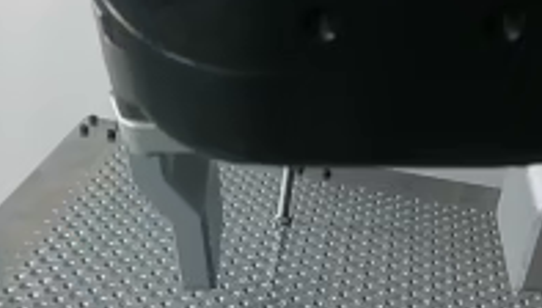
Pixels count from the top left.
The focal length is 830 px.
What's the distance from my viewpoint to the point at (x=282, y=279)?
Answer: 28.2 in
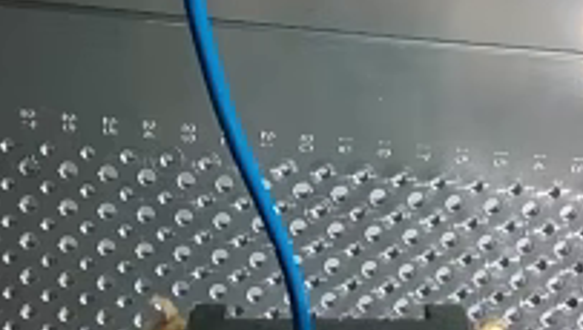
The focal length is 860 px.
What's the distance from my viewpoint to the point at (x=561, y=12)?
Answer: 16.7 in
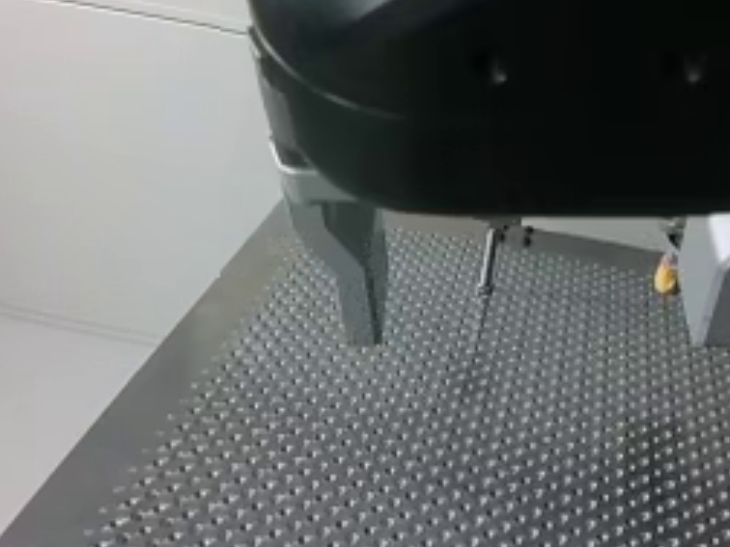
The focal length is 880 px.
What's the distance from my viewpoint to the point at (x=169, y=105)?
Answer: 62.2 in
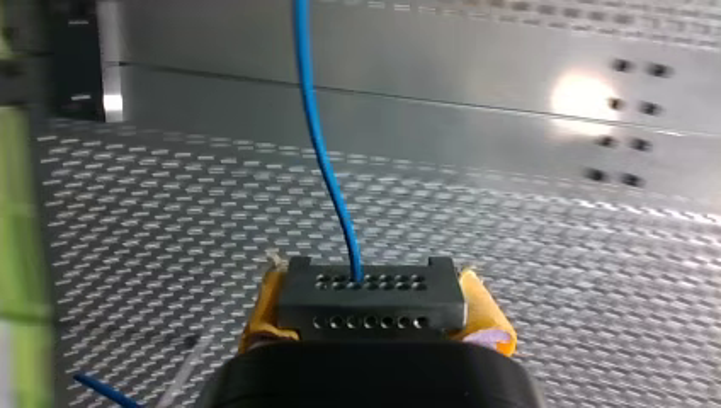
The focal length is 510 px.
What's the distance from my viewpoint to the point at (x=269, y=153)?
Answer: 17.5 in
